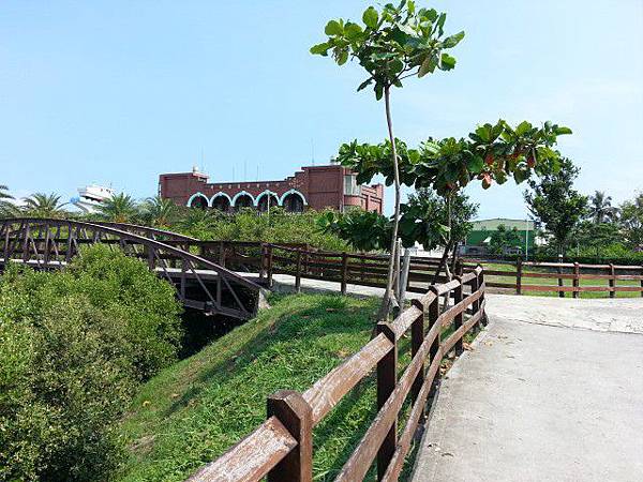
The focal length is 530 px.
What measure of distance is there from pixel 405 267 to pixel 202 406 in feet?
12.7

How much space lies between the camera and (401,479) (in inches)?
159

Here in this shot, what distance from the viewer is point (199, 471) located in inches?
55.4

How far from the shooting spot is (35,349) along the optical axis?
33.0 feet

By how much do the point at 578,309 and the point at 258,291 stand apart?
910 centimetres

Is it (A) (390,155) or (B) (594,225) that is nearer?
(A) (390,155)

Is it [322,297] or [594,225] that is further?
[594,225]

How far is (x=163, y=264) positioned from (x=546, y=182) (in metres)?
21.9

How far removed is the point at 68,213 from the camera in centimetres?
4541

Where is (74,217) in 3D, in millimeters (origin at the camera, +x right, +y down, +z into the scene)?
(-17969, -1676, 38750)

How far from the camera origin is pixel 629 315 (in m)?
12.3

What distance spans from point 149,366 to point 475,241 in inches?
2511

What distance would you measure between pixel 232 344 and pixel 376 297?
3.83 metres

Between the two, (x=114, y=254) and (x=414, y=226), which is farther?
(x=114, y=254)

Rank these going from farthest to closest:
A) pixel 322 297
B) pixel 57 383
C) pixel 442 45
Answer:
1. pixel 322 297
2. pixel 57 383
3. pixel 442 45

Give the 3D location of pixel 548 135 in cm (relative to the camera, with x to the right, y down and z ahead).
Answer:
(317, -148, 745)

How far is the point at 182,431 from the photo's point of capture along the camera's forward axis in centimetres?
765

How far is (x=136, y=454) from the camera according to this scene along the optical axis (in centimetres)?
853

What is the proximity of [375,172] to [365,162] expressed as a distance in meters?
0.27

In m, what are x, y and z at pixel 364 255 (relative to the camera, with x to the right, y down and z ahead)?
(1.22, 0.41, 15.02)

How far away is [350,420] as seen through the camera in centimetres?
532

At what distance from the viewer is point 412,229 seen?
863cm

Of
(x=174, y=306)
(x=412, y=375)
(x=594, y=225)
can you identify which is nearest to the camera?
(x=412, y=375)
